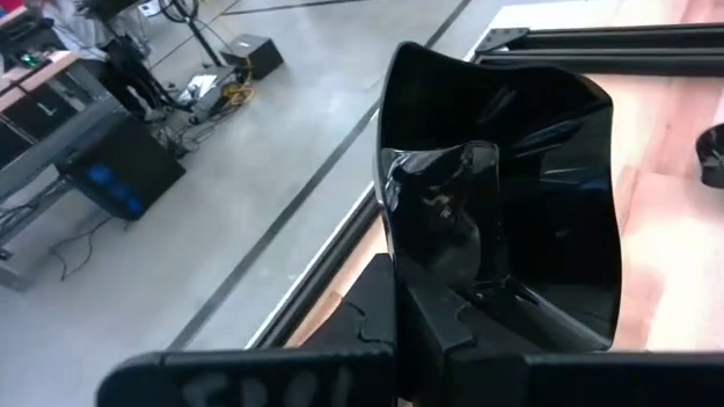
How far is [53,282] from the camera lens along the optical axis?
7.275 feet

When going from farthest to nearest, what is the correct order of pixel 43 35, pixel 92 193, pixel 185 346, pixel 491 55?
pixel 43 35, pixel 92 193, pixel 185 346, pixel 491 55

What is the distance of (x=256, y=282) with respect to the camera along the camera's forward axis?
5.340 ft

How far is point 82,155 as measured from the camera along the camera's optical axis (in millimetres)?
2031

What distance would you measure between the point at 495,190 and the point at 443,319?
0.247 feet

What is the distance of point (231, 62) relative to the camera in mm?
3044

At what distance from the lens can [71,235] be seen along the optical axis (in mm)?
2507

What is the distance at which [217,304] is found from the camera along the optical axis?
5.338ft

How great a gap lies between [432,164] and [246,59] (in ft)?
10.09

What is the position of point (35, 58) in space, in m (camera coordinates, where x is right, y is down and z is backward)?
(-1.891, -0.838, -2.172)

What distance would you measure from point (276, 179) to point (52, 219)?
6.396ft

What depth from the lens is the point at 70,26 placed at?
2.48 meters

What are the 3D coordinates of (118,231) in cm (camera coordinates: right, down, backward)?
(-152.2, 17.4, -233.8)

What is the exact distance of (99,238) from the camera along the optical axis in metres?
2.36

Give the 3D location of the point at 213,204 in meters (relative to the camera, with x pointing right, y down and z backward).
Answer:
(-0.848, 0.006, -2.147)

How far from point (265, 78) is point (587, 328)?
3204 mm

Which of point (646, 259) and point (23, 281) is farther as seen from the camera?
point (23, 281)

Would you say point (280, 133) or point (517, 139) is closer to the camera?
point (517, 139)

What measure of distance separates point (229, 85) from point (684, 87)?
301.6cm

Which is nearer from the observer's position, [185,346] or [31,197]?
[185,346]

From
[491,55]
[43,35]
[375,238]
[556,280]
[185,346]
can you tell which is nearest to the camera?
[556,280]

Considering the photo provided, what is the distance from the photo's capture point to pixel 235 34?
386.2 centimetres

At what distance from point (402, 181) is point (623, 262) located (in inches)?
11.41
